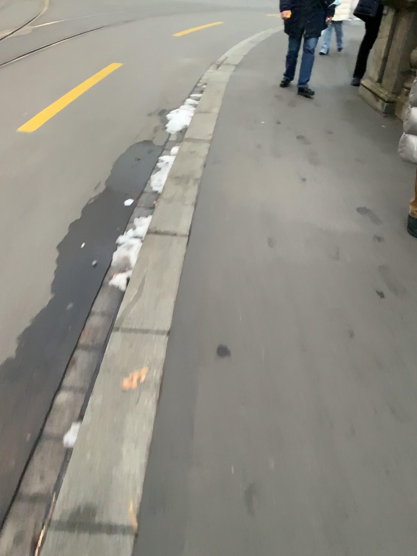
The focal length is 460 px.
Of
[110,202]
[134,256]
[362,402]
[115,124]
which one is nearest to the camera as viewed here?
[362,402]

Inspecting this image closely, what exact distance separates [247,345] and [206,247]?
0.76m

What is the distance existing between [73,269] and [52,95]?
334cm

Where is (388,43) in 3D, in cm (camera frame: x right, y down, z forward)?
(177, -223, 448)

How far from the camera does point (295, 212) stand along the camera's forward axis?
285cm

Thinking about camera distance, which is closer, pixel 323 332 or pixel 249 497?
pixel 249 497

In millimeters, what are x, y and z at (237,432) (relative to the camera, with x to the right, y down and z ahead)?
(97, 534, 1527)

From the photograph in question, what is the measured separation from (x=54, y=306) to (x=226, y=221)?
1.10m

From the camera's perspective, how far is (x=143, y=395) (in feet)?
5.41

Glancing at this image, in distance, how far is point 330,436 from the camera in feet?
5.01

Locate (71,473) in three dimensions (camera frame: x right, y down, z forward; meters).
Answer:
(-0.41, 0.61, 1.39)

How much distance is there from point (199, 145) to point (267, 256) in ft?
5.51

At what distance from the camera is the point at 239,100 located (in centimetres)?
491

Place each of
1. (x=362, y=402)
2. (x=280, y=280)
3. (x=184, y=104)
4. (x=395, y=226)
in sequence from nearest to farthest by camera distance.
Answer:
(x=362, y=402), (x=280, y=280), (x=395, y=226), (x=184, y=104)

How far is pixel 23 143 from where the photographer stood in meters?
3.84

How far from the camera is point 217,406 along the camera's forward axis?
63.4 inches

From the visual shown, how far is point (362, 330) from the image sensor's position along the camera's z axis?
1975 millimetres

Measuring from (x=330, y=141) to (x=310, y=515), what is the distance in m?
3.32

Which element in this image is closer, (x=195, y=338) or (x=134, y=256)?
(x=195, y=338)

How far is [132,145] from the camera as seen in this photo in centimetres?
394

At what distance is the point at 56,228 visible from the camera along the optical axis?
108 inches

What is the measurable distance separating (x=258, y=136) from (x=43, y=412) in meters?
3.05

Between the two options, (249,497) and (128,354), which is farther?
(128,354)
